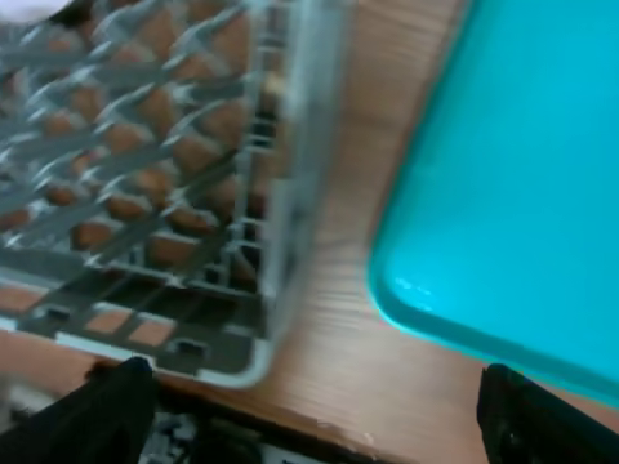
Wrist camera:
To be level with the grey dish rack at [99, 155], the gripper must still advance 23 cm.
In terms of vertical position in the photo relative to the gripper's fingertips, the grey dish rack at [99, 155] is further up.
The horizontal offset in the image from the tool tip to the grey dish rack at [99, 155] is 16 cm left.
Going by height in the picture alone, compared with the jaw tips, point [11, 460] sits lower.
